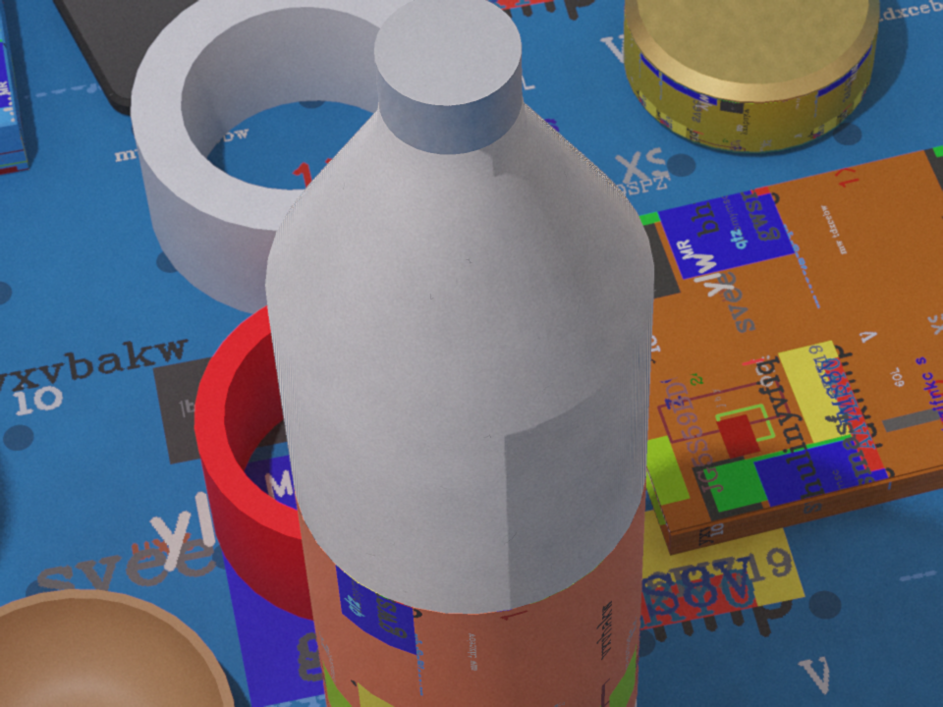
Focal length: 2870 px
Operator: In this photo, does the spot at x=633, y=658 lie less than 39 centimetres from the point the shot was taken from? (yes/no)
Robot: No.
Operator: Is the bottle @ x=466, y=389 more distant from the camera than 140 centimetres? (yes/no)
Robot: No.
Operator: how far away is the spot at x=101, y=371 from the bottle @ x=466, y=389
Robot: ~32.3 centimetres.
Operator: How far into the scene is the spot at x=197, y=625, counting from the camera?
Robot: ~86.6 centimetres.
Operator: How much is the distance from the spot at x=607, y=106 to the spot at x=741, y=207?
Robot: ~6.9 centimetres.
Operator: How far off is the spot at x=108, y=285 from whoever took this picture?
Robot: ~93.9 centimetres.
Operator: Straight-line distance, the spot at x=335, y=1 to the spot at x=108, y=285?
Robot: ~11.9 centimetres.
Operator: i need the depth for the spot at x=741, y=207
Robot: ~93.3 centimetres.
